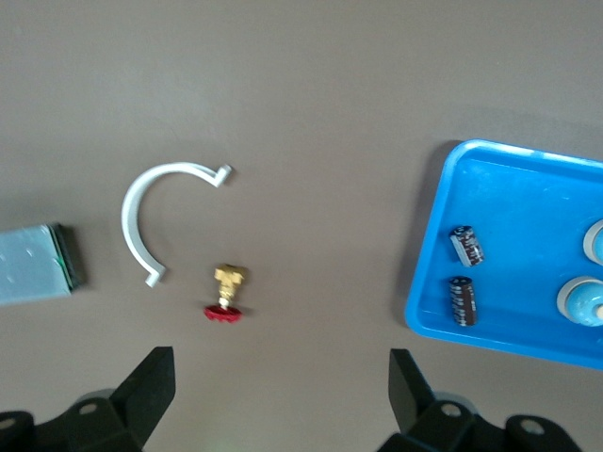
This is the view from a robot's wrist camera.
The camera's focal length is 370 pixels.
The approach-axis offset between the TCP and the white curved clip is 13 inches.
